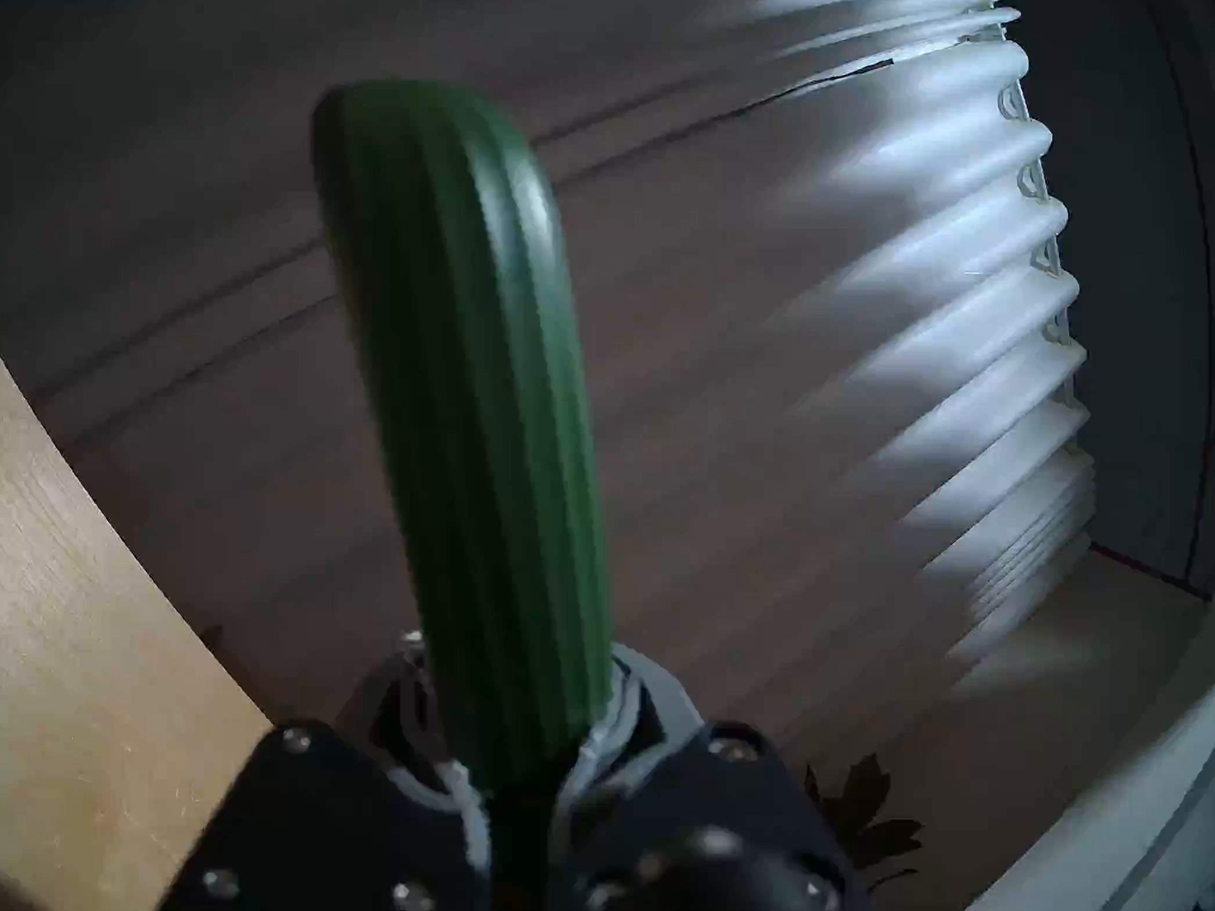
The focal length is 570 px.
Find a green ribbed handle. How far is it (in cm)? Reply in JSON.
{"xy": [438, 207], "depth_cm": 6.2}
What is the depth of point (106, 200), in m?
0.741
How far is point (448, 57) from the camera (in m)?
0.823
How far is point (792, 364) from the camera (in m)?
1.210
